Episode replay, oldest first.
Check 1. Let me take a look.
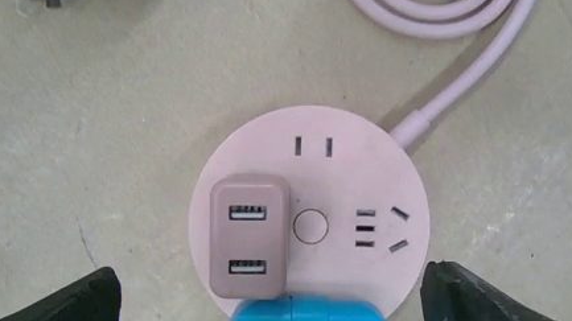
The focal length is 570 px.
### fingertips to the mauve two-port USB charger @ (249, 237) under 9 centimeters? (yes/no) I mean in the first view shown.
Yes

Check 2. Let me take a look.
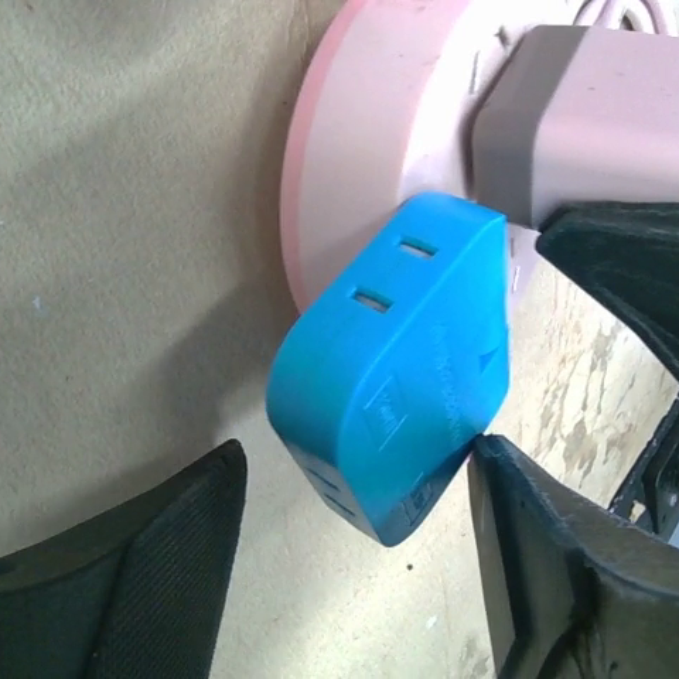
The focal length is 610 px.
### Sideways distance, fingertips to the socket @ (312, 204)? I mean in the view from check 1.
Maybe 0.9 centimeters to the right.

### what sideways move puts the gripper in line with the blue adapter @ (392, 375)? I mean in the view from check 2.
It comes to 0.7 centimeters to the right.

